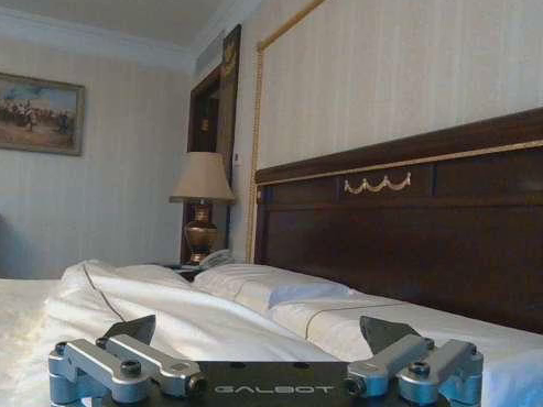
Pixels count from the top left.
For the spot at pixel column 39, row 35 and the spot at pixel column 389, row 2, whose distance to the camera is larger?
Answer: the spot at pixel column 39, row 35
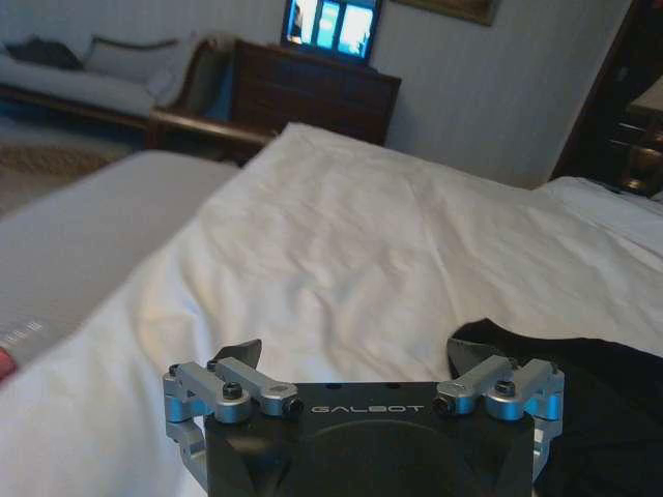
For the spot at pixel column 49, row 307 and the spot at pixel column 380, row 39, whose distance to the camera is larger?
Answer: the spot at pixel column 380, row 39
